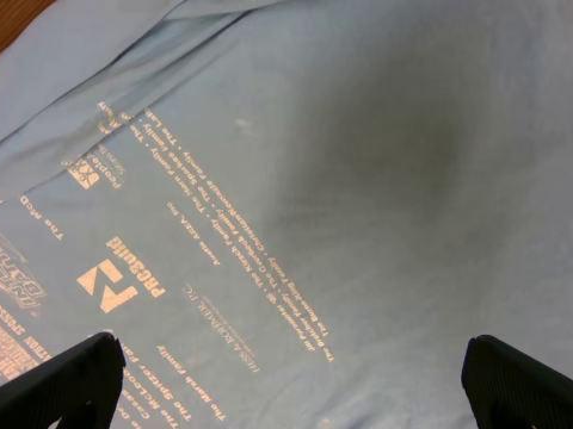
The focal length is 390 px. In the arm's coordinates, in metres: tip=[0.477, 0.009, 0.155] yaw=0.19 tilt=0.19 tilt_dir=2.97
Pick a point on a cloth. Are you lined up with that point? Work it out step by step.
Cloth: pixel (300, 188)
Where the gripper would land: (339, 179)
Gap right in the image ≈ -0.025 m
Gap up in the image ≈ -0.007 m
Image right, in the arm's axes = (cos(yaw), sin(yaw)) = (cos(0.19), sin(0.19)) = (0.982, 0.189)
Image up, in the arm's axes = (-sin(yaw), cos(yaw)) = (-0.189, 0.982)
Move = gap right × image right + gap up × image up = -0.025 × (0.982, 0.189) + (-0.007) × (-0.189, 0.982) = (-0.023, -0.012) m
Target = tip + move = (0.477, 0.009) + (-0.023, -0.012) = (0.454, -0.003) m
Length of the move = √((-0.023)² + (-0.012)²) = 0.026 m
Lined up (within 0.02 m)? 0.026 ≥ 0.02, so no
